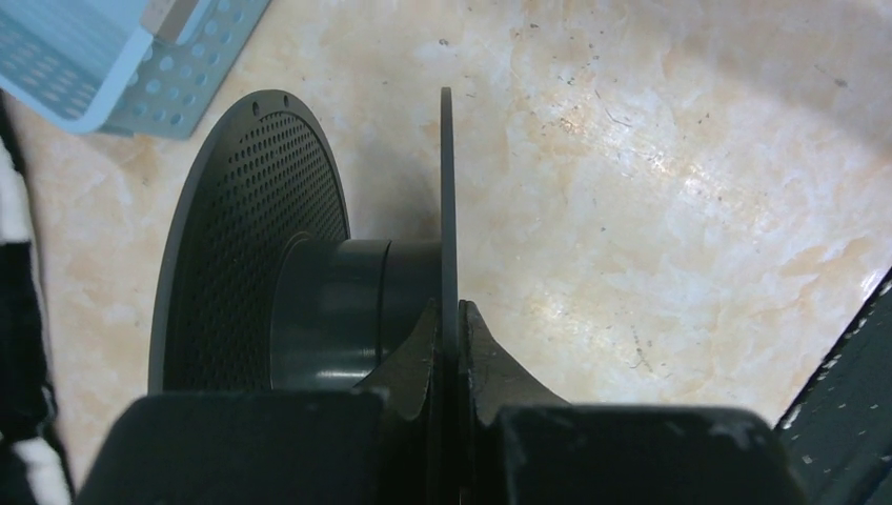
To centre the perforated spool near (261, 195) in the shot, which way should the camera pan, right or left? -> left
Which half of the frame is the better place to drop a tool that must not touch the part of the blue basket near (109, 81), right or left? -> right
Which way should the perforated spool near (261, 195) slide to get closer to the centre of the photo, left or right? -> right
If you counted objects on each side of the photo's vertical midline, which side's count, right or left, would include the blue basket near (109, 81)? -> left
